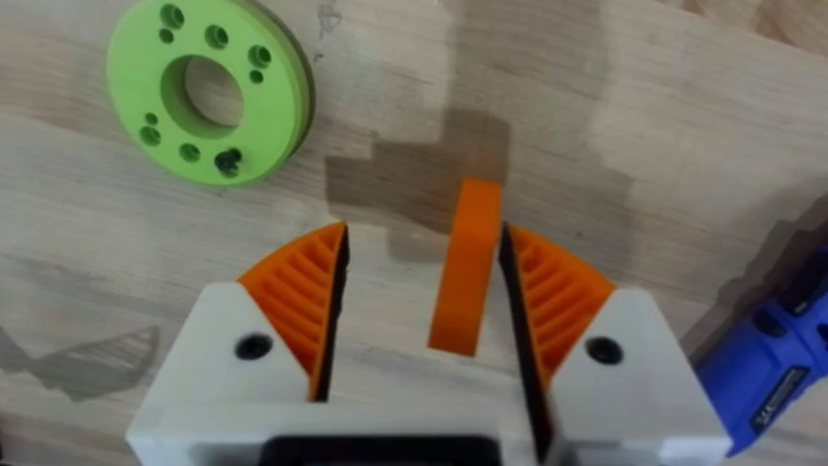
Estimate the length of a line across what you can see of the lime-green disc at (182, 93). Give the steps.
True size ≈ 8.7 cm
Edge pixels: (111, 93), (308, 93)
Size in pixels = 308 − 111 = 197 px
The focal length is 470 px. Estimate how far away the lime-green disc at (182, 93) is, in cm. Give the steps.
Distance from the camera = focal length × true size ÷ size in pixels = 470 × 8.7 ÷ 197 = 20.8 cm
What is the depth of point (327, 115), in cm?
23.6
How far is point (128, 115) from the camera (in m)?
0.22
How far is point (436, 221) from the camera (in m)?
0.26
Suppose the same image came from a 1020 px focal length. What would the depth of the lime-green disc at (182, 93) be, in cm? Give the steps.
Distance from the camera = focal length × true size ÷ size in pixels = 1020 × 8.7 ÷ 197 = 45.0 cm
